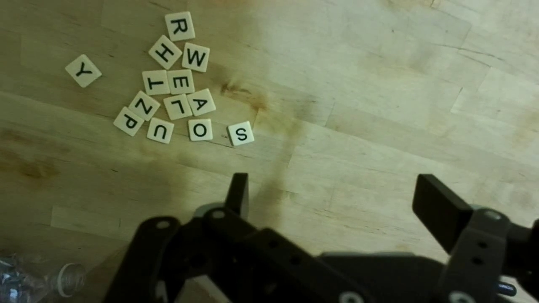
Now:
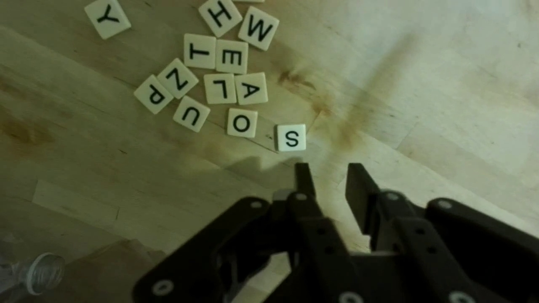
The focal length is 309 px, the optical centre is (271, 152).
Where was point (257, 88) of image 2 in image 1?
[206, 101]
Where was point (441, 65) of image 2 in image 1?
[339, 56]
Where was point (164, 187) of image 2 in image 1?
[152, 192]
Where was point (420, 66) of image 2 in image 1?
[324, 60]
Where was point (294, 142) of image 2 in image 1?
[244, 136]
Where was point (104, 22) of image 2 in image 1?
[81, 75]
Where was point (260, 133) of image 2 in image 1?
[216, 134]
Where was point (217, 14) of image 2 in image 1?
[163, 53]
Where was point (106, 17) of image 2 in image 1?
[82, 71]
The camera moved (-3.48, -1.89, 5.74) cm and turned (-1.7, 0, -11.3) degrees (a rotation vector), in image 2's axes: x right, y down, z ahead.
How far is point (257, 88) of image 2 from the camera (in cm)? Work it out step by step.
Same point in image 1: (206, 101)
Lens distortion: small
With the camera's turn undone = (206, 101) rotated by (1.7, 0, 11.3) degrees = (218, 80)
Disparity in x = 218 - 257 = -39 px
Pixels from centre = 218 - 271 = -53 px
Depth = (focal length * move right - pixels from centre * move ahead) / disparity = (309 * (-3.48) - (-53) * 5.74) / (-39) = (-1075.32 - (-304.22)) / (-39) = -771.1 / (-39) = 19.8 cm
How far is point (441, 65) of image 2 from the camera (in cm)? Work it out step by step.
Same point in image 1: (339, 56)
Lens distortion: small
With the camera's turn undone = (339, 56) rotated by (1.7, 0, 11.3) degrees = (358, 61)
Disparity in x = 358 - 441 = -83 px
Pixels from centre = 358 - 271 = 87 px
Depth = (focal length * move right - pixels from centre * move ahead) / disparity = (309 * (-3.48) - 87 * 5.74) / (-83) = (-1075.32 - 499.38) / (-83) = -1574.7 / (-83) = 19.0 cm
